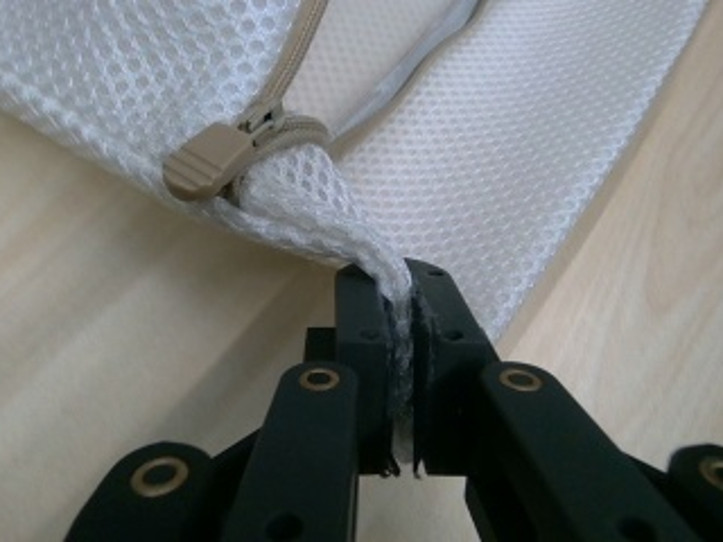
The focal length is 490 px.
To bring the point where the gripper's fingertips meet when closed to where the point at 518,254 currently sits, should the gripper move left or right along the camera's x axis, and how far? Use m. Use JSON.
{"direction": "right", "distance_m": 0.034}

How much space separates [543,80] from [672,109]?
5.2 centimetres

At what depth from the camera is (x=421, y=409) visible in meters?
0.080

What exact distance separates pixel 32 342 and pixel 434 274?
95 mm

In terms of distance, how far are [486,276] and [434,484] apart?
0.169 feet

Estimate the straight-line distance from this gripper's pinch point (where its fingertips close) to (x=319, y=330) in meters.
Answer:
0.026

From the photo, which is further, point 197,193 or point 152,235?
point 152,235

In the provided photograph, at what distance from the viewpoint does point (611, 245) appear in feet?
0.499

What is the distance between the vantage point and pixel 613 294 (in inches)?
5.74

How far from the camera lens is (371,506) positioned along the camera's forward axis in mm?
113

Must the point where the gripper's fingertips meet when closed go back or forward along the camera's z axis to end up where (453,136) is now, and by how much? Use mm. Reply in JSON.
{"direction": "forward", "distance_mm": 38}

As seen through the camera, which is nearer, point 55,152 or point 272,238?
point 272,238

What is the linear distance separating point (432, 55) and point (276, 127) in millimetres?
92

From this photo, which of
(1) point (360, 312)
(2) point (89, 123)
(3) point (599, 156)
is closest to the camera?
(1) point (360, 312)

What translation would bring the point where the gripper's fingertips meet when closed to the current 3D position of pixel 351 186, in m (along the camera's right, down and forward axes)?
(-0.009, -0.031, 0.020)

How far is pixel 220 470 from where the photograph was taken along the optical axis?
60 millimetres

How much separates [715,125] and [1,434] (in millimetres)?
238

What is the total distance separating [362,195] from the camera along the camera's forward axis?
133 mm

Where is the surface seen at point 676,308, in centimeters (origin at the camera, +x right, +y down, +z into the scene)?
(9.3, 1.1, 14.8)

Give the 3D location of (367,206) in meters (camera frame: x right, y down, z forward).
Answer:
(0.001, -0.017, 0.131)

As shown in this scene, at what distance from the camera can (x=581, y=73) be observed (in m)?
0.171

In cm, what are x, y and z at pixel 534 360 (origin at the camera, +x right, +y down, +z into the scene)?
(4.6, 2.4, 13.2)

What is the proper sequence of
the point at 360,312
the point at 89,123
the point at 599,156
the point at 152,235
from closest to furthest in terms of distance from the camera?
the point at 360,312, the point at 89,123, the point at 152,235, the point at 599,156

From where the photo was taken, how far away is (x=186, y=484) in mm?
55

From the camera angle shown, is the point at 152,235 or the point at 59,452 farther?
the point at 152,235

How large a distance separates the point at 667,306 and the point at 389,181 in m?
0.091

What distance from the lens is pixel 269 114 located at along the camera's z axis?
9.8 centimetres
